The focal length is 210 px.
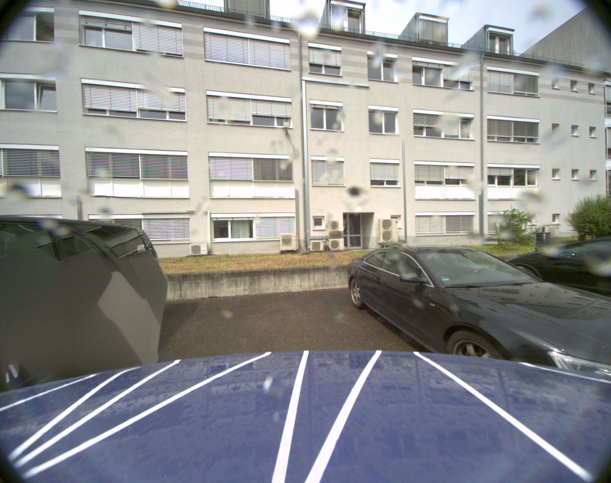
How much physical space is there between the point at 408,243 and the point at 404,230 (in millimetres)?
793

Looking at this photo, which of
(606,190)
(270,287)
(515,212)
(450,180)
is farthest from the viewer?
(606,190)

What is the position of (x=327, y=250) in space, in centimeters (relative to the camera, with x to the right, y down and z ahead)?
(111, 33, 1132)

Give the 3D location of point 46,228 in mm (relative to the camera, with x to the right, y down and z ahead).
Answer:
(-11514, -690, 9496)

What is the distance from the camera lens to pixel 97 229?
32.4ft

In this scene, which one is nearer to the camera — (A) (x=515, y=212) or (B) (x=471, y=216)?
(A) (x=515, y=212)

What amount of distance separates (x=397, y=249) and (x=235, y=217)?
903 cm

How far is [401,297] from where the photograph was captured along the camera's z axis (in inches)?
114

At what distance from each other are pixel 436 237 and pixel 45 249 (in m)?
15.4

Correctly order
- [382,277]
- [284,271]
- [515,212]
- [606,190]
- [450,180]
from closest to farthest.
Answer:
[382,277] → [284,271] → [515,212] → [450,180] → [606,190]

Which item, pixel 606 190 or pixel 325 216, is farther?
pixel 606 190

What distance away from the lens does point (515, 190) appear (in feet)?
46.8

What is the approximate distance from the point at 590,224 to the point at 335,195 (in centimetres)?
1244

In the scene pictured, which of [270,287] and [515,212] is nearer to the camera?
[270,287]

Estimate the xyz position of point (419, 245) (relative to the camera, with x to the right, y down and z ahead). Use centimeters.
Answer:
(676, 9, 1284)

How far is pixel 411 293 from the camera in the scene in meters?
2.67

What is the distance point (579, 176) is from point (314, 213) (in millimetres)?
19242

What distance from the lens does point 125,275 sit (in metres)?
3.50

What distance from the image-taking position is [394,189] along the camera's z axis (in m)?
12.4

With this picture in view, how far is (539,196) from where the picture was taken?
14509 millimetres

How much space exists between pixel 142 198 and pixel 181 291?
7.49 metres

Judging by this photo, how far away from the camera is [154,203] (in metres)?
10.2

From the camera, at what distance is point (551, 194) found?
1457cm
